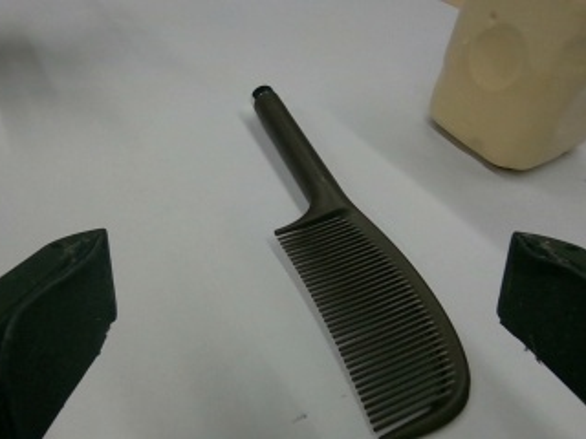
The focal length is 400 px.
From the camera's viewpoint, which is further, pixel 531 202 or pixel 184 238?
pixel 531 202

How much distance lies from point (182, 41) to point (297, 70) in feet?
0.384

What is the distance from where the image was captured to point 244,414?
15.0cm

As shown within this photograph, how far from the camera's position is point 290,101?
11.72 inches

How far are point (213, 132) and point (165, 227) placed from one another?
0.087 m

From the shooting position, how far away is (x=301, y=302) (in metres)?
0.183

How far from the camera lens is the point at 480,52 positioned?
0.226 meters

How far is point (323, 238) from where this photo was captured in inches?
7.77

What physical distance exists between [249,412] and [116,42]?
1.121 ft

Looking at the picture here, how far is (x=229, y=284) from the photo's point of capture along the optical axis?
18.8 cm

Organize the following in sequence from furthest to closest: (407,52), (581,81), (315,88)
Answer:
1. (407,52)
2. (315,88)
3. (581,81)

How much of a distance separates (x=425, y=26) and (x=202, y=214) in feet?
1.055

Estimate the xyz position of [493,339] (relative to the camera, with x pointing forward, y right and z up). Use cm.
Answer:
(17.6, 8.7, -5.2)

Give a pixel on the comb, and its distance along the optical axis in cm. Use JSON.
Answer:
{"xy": [361, 295], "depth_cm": 17.8}

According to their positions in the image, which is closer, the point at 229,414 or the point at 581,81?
the point at 229,414

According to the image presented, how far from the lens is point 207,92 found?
30.1 centimetres

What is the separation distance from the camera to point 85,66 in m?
0.320

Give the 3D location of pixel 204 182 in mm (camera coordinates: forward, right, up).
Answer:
(235, -53, 22)
